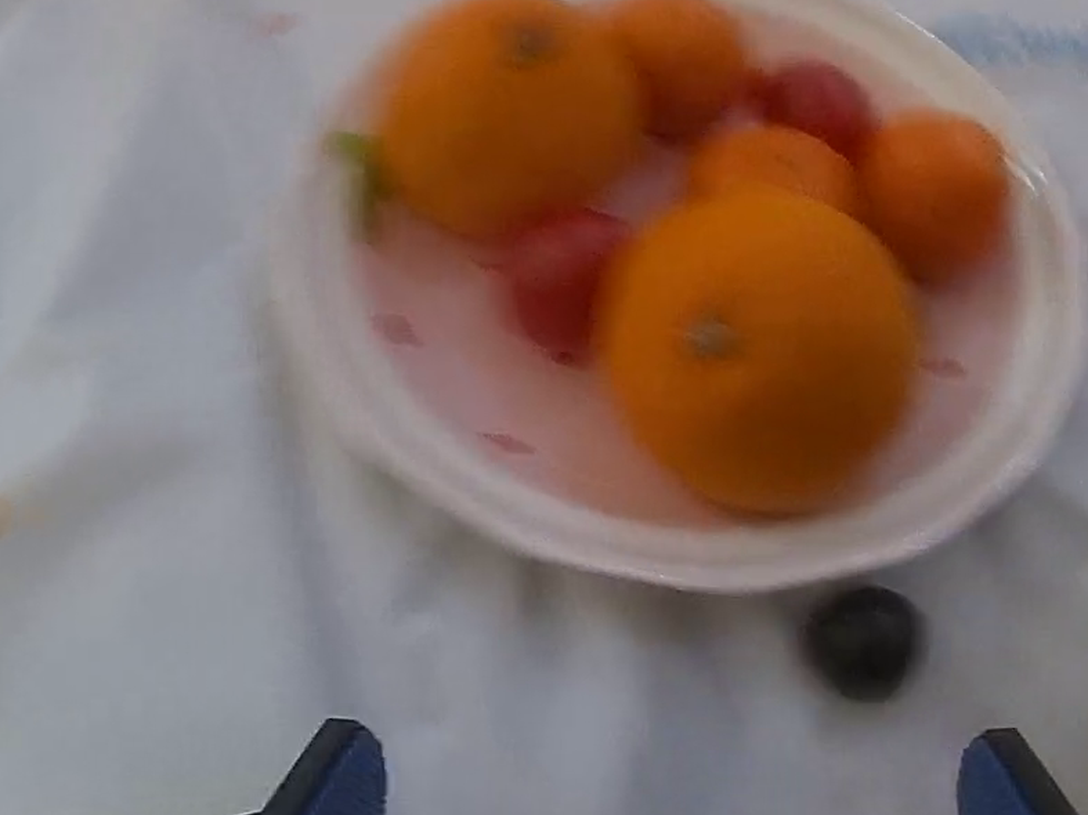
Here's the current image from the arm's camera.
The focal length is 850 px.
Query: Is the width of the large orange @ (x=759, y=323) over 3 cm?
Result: yes
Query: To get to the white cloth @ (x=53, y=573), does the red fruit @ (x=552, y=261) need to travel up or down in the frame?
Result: down
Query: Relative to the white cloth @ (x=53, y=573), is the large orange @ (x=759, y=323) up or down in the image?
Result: up
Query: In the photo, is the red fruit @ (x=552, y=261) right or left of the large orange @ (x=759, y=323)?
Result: left
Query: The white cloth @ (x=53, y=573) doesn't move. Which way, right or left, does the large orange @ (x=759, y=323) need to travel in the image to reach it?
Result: left
